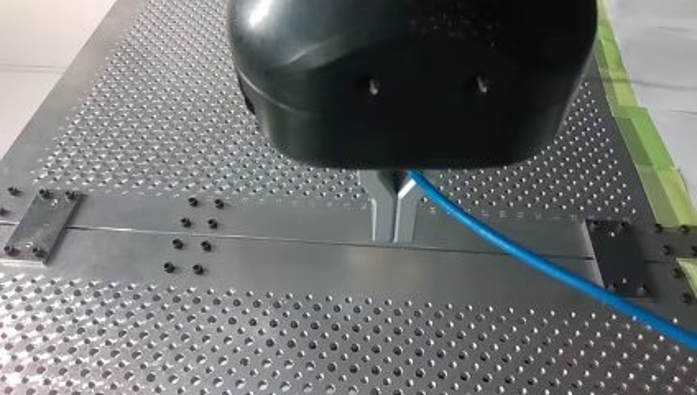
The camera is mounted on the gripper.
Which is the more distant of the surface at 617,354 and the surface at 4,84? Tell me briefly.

The surface at 4,84 is further.

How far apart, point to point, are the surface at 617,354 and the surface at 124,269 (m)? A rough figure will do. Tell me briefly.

approx 0.49 m

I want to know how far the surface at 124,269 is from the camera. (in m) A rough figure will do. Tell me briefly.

Roughly 0.52 m.

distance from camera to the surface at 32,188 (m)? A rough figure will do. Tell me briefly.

It's 0.59 m away.

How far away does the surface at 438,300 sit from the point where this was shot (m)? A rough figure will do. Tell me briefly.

Roughly 0.50 m from the viewpoint.

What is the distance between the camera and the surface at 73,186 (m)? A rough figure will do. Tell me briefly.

Roughly 0.59 m.

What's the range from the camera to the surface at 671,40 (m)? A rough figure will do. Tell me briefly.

The camera is 0.82 m from the surface at 671,40.

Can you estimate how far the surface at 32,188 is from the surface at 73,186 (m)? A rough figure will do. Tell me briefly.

Straight line: 0.05 m.

